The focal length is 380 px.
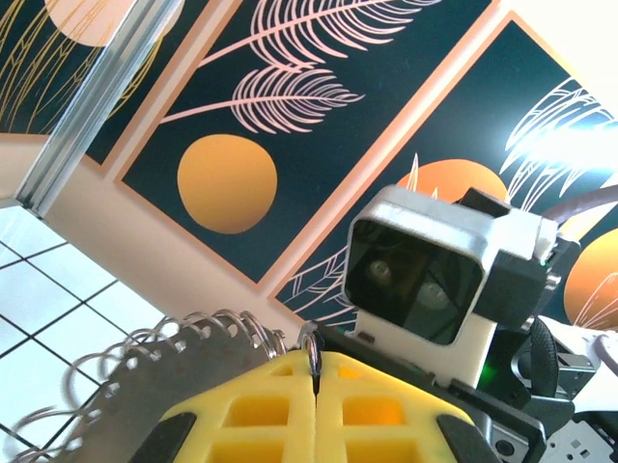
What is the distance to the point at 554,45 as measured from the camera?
0.598 m

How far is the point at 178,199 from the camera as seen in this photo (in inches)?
27.01

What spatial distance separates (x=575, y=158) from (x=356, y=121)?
37.4 centimetres

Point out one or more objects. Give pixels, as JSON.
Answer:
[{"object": "keyring", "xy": [315, 356]}]

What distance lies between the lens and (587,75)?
0.606 metres

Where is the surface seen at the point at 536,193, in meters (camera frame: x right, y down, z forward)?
(0.397, -0.070, 0.655)

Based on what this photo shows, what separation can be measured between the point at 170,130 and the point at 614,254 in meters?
0.815

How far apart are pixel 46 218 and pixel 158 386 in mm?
743

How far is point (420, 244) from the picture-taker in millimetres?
115

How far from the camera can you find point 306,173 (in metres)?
0.666

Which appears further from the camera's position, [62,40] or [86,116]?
[86,116]

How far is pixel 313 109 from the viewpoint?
640mm

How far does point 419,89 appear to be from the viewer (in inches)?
24.57

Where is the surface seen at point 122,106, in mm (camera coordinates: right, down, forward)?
(-317, -218, 651)

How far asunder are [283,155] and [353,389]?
24.12 inches

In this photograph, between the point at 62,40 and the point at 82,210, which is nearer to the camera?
the point at 62,40

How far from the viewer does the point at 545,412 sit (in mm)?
219

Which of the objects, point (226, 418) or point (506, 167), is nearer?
point (226, 418)
